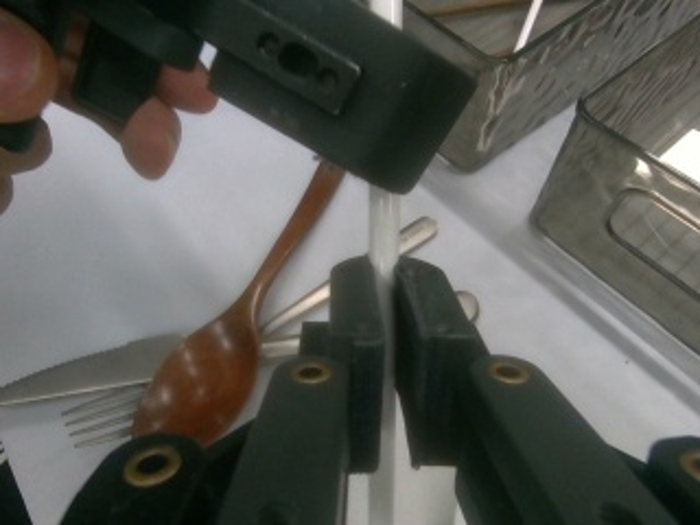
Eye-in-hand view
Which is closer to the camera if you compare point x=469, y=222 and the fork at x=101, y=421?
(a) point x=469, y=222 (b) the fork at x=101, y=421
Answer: b
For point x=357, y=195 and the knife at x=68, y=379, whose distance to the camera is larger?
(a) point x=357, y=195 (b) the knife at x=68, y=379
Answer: a
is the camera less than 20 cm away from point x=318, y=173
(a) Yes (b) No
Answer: b
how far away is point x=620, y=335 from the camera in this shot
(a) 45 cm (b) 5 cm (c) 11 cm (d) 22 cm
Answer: d
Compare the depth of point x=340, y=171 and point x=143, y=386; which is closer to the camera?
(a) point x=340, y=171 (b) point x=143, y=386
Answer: b
